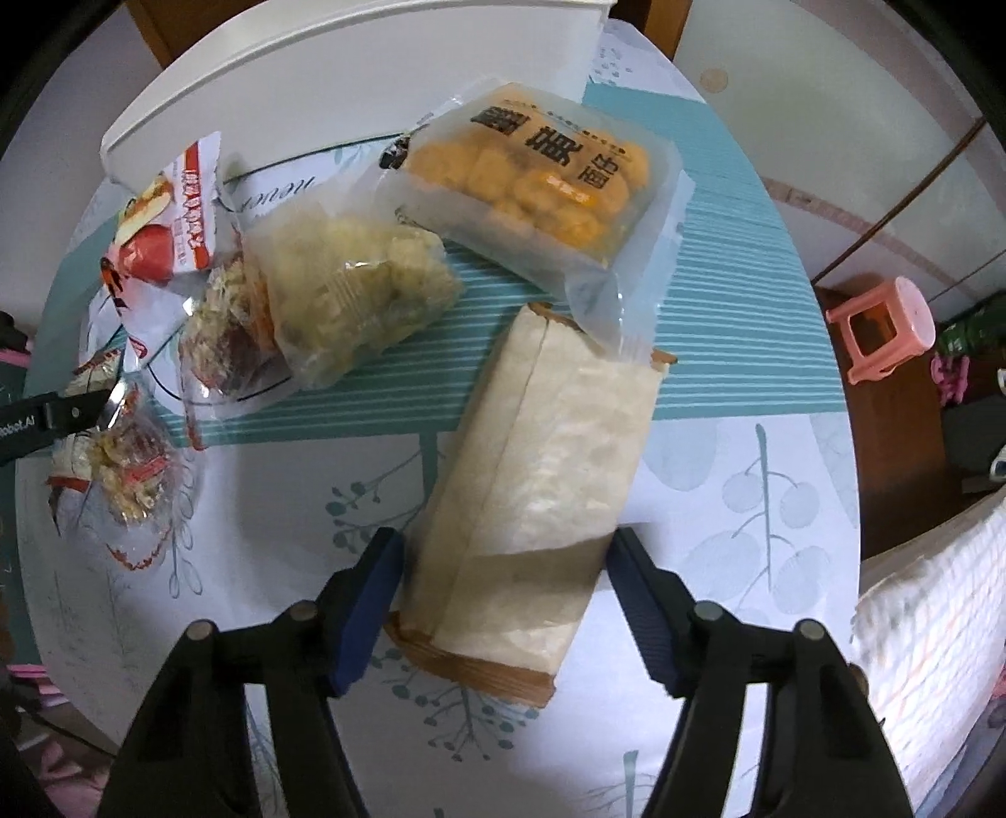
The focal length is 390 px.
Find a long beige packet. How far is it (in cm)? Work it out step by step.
Pixel: (541, 498)
Endpoints: (444, 471), (610, 536)
Span in pixels = sqrt((610 - 444)**2 + (536 - 471)**2) = 178 px
Actual span ~ 5.4 cm
Distance = focal length * actual span / span in pixels = 390 * 5.4 / 178 = 11.8 cm
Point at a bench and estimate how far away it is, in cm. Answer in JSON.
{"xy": [742, 504], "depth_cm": 12.3}
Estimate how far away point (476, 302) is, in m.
0.135
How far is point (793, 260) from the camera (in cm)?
14.3
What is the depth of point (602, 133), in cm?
10.6
